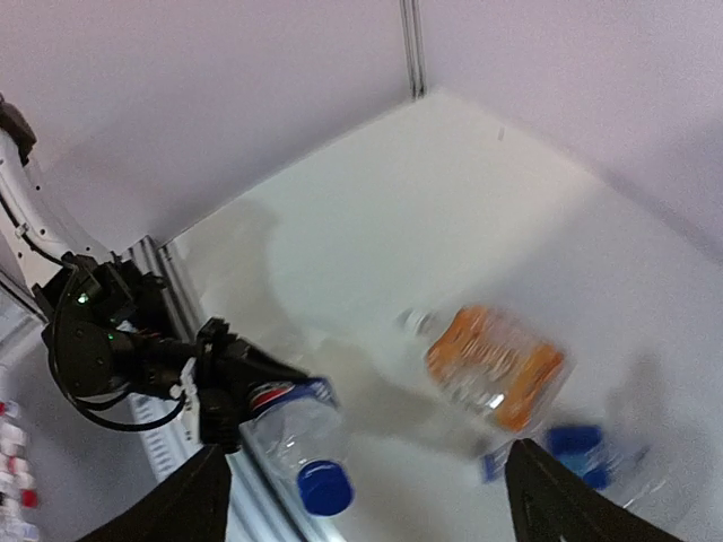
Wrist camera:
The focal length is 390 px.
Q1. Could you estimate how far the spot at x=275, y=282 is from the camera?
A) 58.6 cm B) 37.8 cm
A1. A

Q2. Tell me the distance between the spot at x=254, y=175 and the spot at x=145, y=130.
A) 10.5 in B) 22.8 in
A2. A

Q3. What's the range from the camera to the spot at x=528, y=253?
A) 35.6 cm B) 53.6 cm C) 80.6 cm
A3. B

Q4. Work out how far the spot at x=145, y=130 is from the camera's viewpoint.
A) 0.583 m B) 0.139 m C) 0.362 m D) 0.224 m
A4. A

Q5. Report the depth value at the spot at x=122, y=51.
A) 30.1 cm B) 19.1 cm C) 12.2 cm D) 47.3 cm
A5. D

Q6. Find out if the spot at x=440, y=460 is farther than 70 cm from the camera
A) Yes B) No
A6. B

